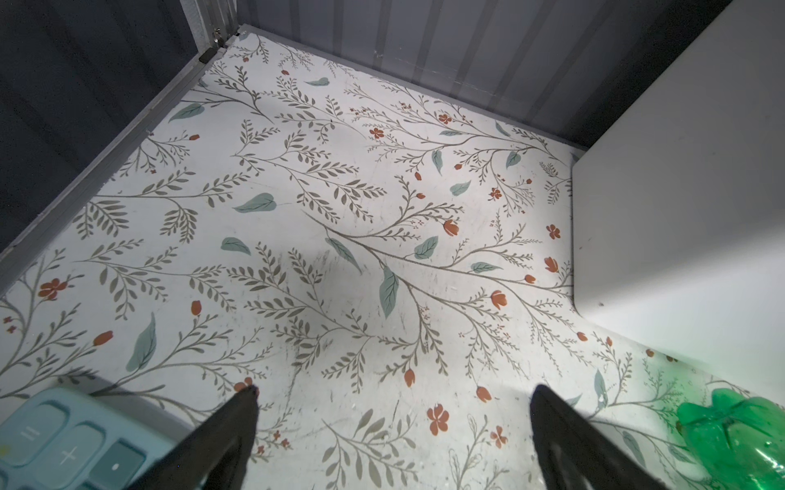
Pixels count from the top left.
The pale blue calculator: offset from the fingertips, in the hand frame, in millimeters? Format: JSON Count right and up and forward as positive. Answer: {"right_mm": -158, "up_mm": -56, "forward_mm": 21}
